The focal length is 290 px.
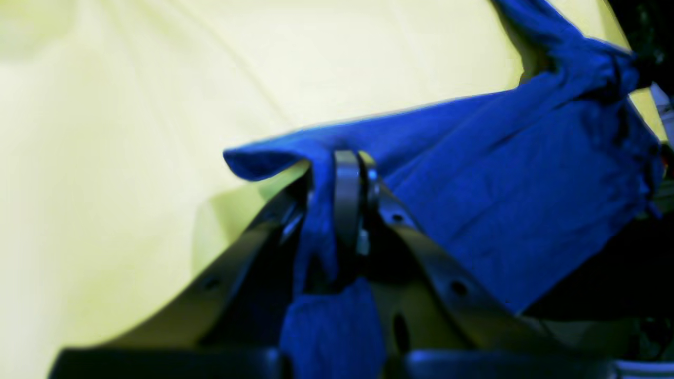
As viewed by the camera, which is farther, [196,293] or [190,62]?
[190,62]

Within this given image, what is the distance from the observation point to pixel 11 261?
0.157m

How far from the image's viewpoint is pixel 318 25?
0.859 feet

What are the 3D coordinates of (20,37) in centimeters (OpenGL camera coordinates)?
(-20.5, 9.9, -17.6)

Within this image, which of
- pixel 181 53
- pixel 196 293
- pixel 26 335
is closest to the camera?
pixel 196 293

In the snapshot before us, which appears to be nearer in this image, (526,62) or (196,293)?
(196,293)

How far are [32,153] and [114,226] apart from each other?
0.063 m

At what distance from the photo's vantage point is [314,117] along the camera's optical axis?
0.797ft

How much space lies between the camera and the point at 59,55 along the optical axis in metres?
0.182

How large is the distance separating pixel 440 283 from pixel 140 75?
9.23 inches

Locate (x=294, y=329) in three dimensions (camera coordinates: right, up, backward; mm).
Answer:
(-34, -95, -199)

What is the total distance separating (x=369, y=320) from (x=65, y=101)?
9.82 inches

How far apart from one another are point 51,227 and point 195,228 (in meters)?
0.077

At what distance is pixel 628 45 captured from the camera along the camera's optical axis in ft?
1.678

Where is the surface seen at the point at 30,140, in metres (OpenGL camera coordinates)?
(-0.189, 0.031, -0.170)

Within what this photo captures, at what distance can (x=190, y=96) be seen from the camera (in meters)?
0.208

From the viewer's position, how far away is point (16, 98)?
17.0 cm

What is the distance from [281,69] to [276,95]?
0.080 feet

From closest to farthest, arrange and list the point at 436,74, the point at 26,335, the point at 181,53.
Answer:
the point at 26,335 < the point at 181,53 < the point at 436,74

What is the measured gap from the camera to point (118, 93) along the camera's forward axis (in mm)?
191

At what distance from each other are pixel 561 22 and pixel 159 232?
0.511 metres

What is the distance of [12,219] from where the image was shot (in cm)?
16.0

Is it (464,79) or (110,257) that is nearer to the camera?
(110,257)
